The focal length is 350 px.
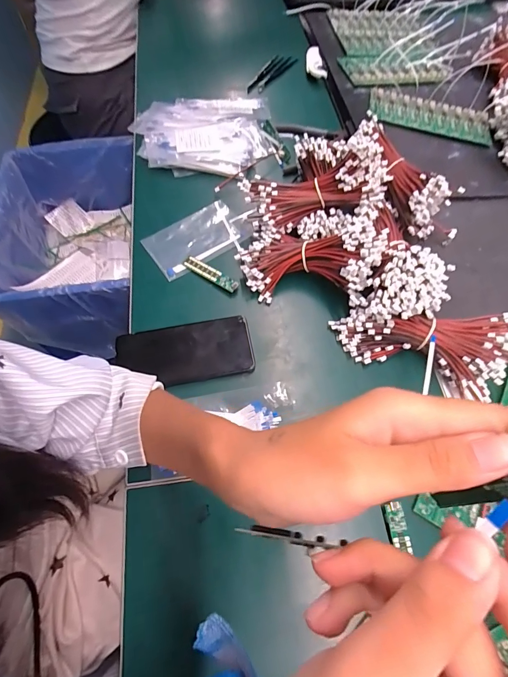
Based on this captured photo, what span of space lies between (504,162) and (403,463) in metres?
0.603

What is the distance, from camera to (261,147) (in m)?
0.551

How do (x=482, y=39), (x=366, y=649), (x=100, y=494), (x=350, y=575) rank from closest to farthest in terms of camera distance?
1. (x=366, y=649)
2. (x=350, y=575)
3. (x=100, y=494)
4. (x=482, y=39)

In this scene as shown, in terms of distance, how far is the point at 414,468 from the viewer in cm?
12.2

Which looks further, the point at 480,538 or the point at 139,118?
the point at 139,118

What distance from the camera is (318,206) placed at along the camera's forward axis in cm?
44.6

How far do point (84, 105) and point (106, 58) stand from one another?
10.7 cm

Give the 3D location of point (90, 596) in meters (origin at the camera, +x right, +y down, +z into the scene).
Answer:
(-0.187, 0.294, 0.400)

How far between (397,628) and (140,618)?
0.287 meters

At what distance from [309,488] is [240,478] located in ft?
0.100

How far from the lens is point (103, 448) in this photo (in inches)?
10.92

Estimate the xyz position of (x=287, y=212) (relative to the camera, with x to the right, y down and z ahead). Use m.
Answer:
(0.042, -0.159, 0.440)

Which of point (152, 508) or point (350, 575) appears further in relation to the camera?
point (152, 508)

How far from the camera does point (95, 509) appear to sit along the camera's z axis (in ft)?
1.411

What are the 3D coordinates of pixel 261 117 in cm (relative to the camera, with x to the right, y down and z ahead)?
(1.3, -36.0, 56.9)

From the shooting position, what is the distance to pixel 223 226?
484 millimetres

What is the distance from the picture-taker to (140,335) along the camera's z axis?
41.2 cm

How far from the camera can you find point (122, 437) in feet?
0.873

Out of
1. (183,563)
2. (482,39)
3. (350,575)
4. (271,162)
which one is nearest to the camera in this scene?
(350,575)

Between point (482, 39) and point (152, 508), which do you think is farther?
point (482, 39)

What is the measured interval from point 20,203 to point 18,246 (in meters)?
0.102

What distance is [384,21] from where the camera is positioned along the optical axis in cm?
66.1

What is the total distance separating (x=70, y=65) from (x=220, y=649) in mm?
988
